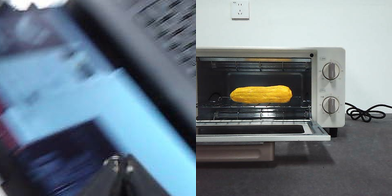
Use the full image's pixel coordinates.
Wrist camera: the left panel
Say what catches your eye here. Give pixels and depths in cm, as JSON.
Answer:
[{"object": "laptop", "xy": [193, 92], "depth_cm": 38.4}]

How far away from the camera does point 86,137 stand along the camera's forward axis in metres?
0.329

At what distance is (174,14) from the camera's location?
1.357ft

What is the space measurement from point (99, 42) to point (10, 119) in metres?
0.141

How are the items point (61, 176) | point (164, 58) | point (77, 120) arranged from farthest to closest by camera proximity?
1. point (164, 58)
2. point (77, 120)
3. point (61, 176)

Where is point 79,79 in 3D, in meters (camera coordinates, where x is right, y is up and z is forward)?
(-0.015, 0.016, 0.368)

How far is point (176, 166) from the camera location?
0.350 meters

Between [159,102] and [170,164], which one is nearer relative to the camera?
[170,164]

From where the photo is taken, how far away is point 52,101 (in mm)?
337

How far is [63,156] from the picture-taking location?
30.7cm

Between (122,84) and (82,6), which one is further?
(82,6)

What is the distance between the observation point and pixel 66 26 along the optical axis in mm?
409

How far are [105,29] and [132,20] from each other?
0.028 m

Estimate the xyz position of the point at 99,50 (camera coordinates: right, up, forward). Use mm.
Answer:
(2, 45, 406)

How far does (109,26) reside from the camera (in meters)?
0.418

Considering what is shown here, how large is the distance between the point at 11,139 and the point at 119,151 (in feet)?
0.274

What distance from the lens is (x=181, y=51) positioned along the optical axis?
0.398 meters

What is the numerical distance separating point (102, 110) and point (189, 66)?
9.6cm
